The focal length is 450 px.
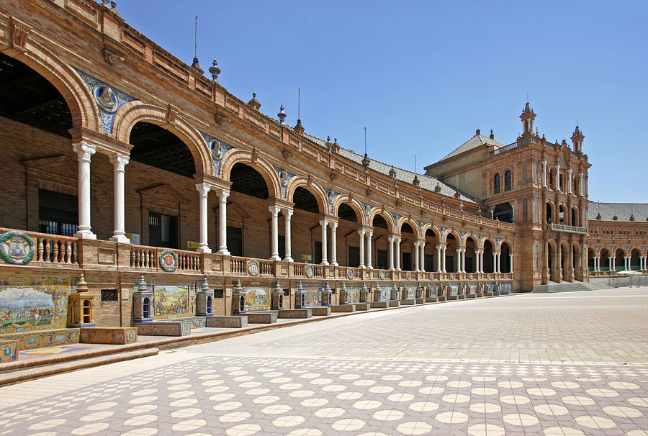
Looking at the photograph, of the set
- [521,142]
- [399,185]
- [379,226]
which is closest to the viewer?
[379,226]

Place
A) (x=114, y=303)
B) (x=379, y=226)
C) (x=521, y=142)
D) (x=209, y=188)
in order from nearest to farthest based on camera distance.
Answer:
(x=114, y=303) < (x=209, y=188) < (x=379, y=226) < (x=521, y=142)

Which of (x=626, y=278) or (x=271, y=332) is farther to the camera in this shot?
(x=626, y=278)

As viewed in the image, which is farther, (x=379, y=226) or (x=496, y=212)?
(x=496, y=212)

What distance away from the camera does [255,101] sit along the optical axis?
25219 millimetres

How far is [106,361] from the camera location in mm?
8578

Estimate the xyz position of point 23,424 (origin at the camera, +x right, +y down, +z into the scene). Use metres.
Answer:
(-3.35, 2.30, 4.97)

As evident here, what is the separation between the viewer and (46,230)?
48.9ft

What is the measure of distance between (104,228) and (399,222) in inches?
825

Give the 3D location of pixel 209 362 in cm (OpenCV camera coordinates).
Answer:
(-217, 276, 851)

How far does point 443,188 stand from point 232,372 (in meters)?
52.2

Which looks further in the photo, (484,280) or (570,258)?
(570,258)

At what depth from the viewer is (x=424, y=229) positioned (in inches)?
1414

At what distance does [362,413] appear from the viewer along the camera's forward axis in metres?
4.99

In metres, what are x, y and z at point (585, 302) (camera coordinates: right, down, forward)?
(14.85, 4.80, 25.33)

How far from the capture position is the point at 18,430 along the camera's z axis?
477cm

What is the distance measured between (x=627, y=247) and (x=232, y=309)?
7733cm

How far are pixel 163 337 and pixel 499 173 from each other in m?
52.4

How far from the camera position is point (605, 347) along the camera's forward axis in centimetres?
888

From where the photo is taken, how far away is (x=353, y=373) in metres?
7.11

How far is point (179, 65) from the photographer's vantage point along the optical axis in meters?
15.4

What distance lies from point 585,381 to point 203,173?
1342 centimetres

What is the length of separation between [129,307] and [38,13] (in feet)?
25.6
